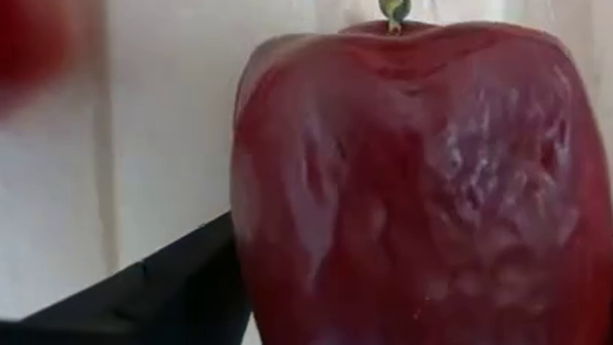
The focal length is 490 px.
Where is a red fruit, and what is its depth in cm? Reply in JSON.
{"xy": [421, 198], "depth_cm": 6.2}
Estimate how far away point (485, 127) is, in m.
0.063
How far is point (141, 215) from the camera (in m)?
0.104
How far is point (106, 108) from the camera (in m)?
0.101
